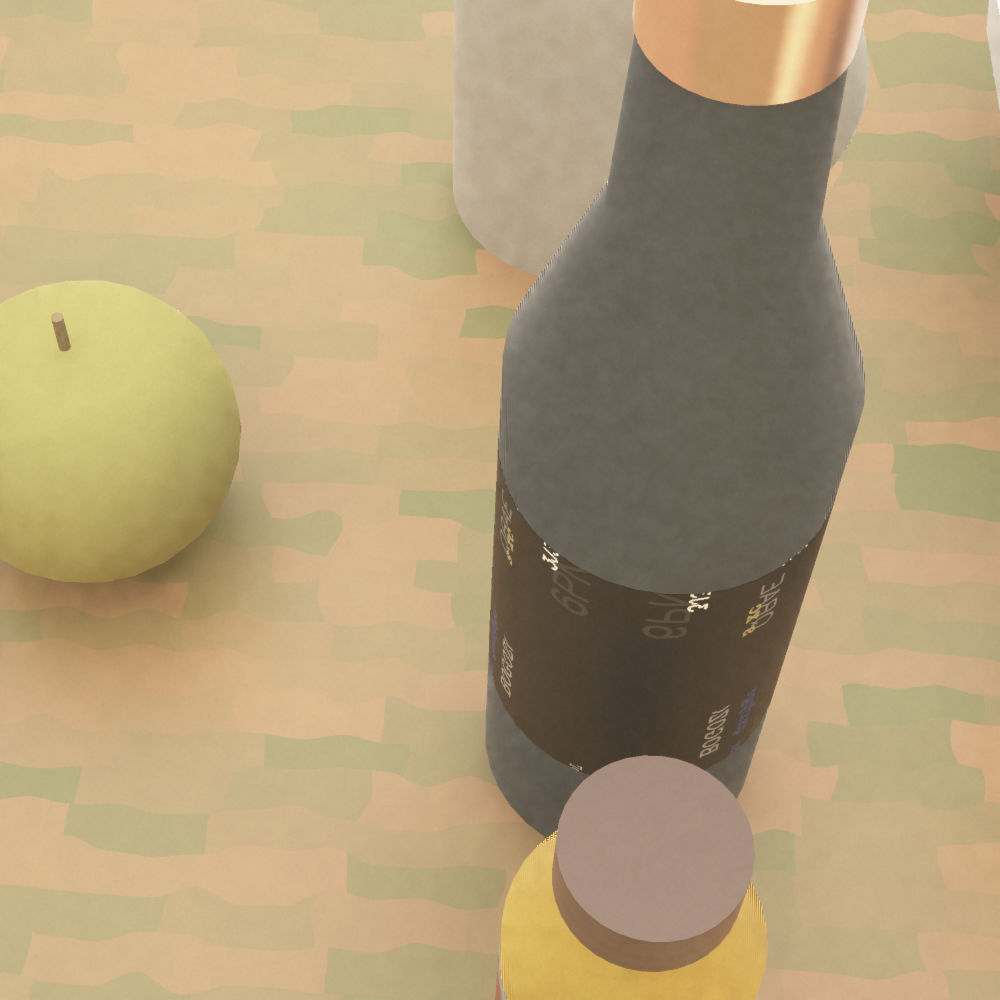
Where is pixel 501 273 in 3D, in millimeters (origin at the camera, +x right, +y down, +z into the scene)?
(0, -59, 507)

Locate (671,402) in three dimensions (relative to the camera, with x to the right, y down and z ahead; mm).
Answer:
(26, -15, 290)

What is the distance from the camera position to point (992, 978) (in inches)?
16.04

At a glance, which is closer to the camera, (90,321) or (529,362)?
(529,362)

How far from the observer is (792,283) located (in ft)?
0.93

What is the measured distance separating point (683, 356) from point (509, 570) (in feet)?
0.26

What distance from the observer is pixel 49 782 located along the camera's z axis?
16.76 inches

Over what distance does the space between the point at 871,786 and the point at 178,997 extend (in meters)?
0.16

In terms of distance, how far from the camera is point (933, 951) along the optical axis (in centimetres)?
41.0

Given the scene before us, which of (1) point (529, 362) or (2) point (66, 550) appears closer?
(1) point (529, 362)

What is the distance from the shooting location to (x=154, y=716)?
0.43 m

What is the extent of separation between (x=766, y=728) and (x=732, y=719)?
0.07m

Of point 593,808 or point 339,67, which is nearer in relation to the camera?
point 593,808

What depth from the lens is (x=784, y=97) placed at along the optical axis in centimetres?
24.7

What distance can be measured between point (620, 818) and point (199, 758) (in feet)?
0.53

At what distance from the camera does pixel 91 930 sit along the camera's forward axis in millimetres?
408

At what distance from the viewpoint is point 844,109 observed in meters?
0.45
